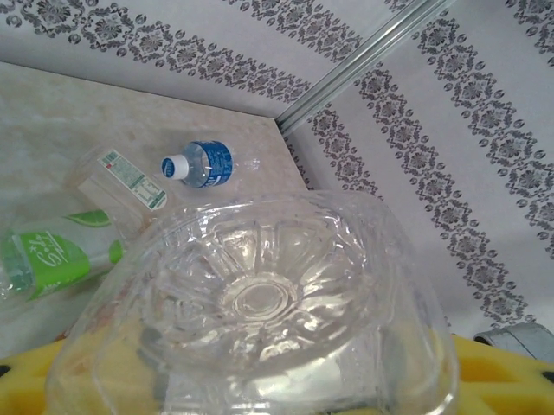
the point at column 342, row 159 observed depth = 74.9cm
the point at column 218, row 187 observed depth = 52.5cm
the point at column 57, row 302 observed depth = 30.2cm
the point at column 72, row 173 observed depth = 36.8cm
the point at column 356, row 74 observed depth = 70.7cm
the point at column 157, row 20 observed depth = 42.8cm
